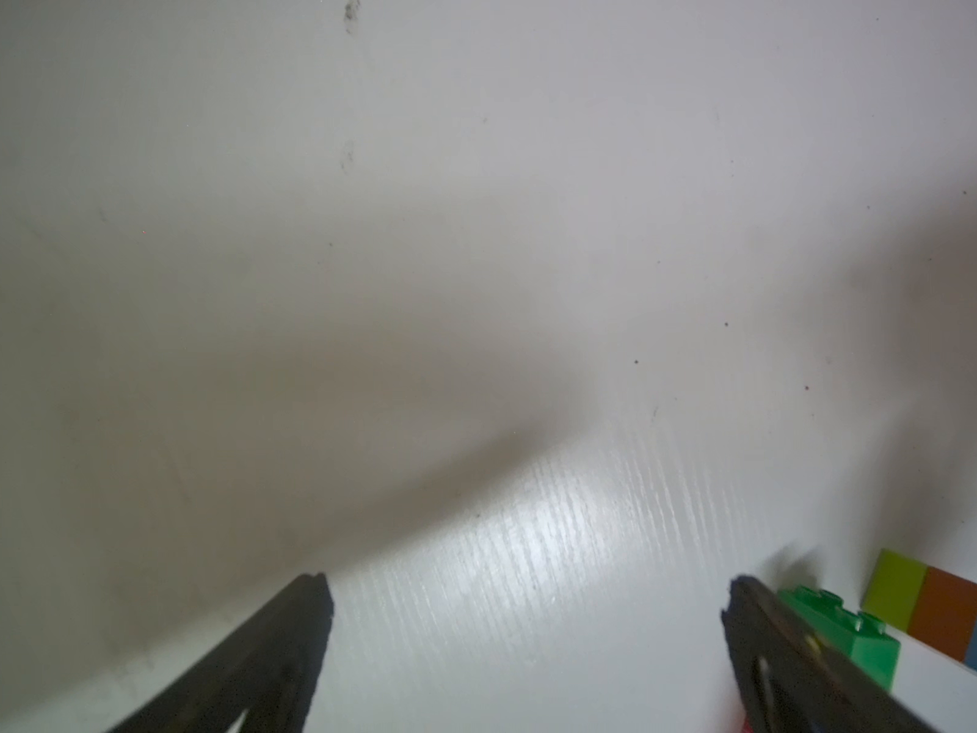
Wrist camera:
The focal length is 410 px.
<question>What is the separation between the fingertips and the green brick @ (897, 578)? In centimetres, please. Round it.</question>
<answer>Approximately 21 centimetres.</answer>
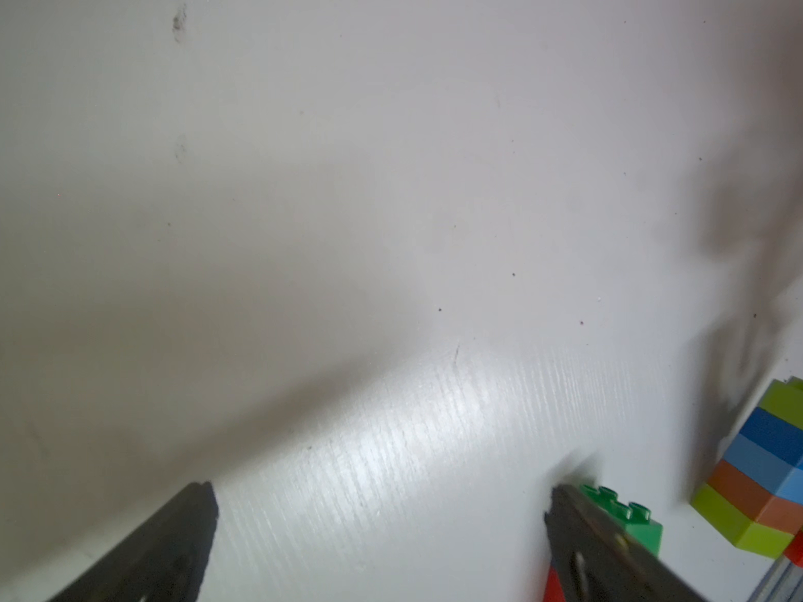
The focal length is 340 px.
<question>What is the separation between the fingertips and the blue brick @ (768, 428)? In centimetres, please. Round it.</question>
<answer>Approximately 28 centimetres.</answer>
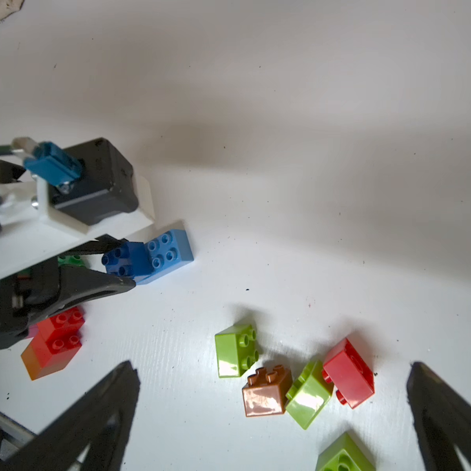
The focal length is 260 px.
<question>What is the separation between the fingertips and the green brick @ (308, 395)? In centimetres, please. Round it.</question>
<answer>Approximately 12 centimetres.</answer>
